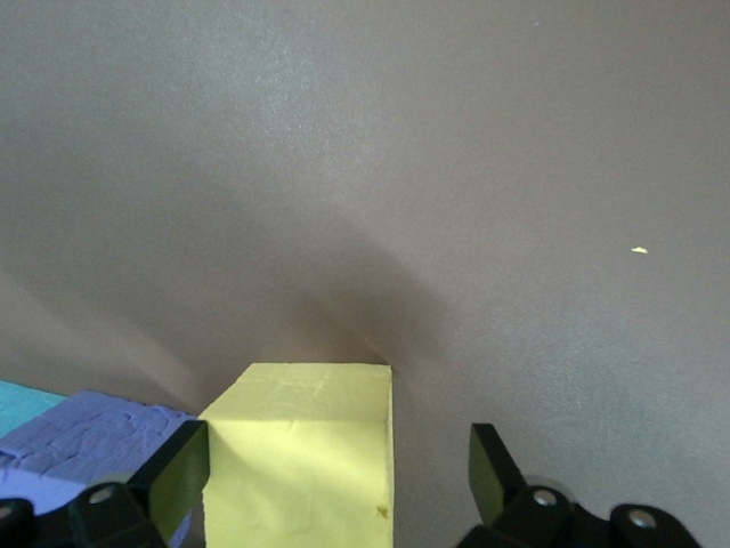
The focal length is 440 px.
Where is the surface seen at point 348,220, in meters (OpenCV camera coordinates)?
(-0.009, -0.025, 0.189)

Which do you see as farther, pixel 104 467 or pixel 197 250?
pixel 197 250

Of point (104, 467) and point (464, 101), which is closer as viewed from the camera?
point (104, 467)

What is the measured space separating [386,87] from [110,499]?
16.6 cm

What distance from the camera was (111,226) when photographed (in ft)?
0.635

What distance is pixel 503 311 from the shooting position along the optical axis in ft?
0.627

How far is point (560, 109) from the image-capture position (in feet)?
0.585

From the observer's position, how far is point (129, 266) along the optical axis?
196 millimetres

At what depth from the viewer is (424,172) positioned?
0.605 ft

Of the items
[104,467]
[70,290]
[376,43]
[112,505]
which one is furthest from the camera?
[70,290]

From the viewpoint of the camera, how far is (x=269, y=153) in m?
0.186

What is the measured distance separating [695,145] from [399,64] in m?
0.124

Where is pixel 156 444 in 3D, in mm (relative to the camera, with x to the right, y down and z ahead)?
(-85, 66, 176)

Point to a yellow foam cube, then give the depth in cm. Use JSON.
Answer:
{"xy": [302, 452], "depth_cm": 14.0}

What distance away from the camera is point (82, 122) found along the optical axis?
188mm

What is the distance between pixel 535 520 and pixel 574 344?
0.111 meters

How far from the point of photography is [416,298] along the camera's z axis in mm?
192

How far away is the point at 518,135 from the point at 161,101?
0.150 metres
